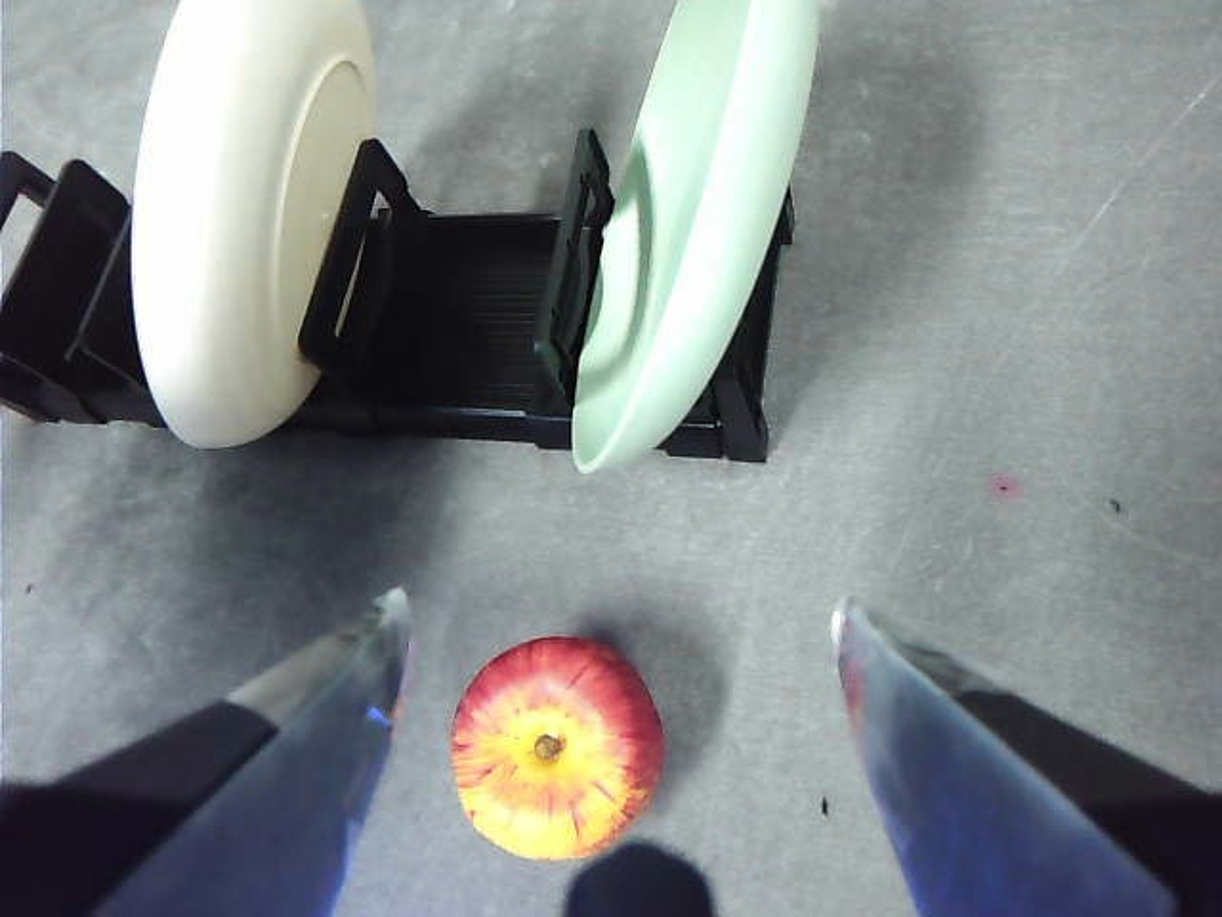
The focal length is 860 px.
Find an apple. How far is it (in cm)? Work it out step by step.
Location: (558, 744)
Edge pixels: (557, 637), (557, 858)
Size in pixels = 858 − 637 = 221 px
Physical size ≈ 7.0 cm
Distance from the camera = focal length × physical size / size in pixels = 860 × 7.0 / 221 = 27.2 cm
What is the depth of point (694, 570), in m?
0.346
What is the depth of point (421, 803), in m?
0.340
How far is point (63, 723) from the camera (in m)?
0.397
